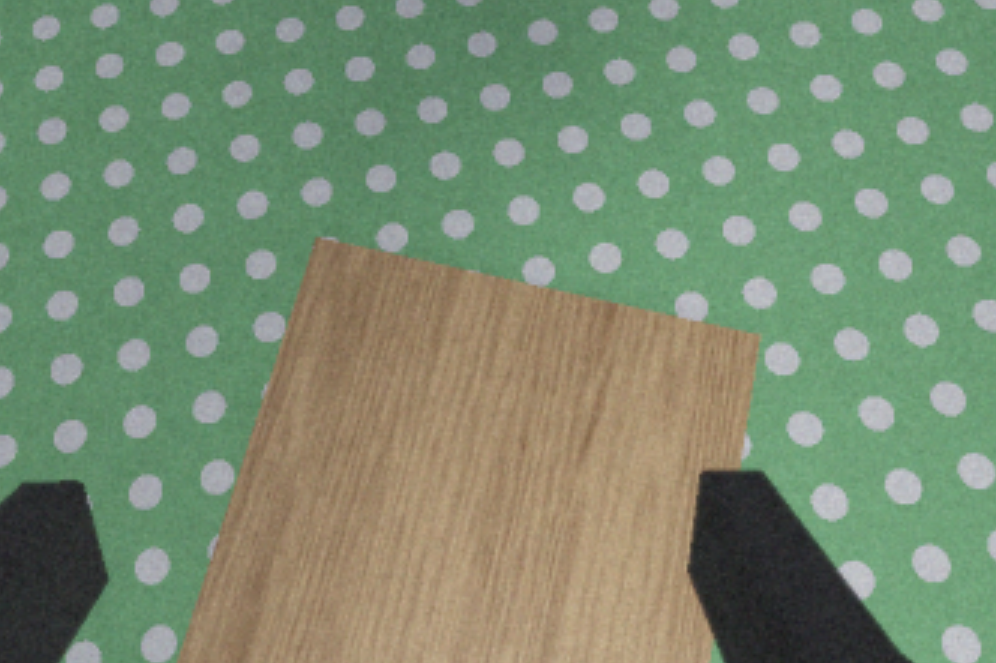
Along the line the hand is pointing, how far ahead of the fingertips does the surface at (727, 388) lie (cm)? The along-axis distance from the fingertips to the surface at (727, 388) works out to 22.6 cm.
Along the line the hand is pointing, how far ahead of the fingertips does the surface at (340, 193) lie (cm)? The along-axis distance from the fingertips to the surface at (340, 193) works out to 30.1 cm.
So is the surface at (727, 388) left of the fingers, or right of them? From the hand's current position, the surface at (727, 388) is to the right.
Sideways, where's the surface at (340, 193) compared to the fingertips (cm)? Relative to the jaws, the side-to-side position of the surface at (340, 193) is 5.1 cm left.
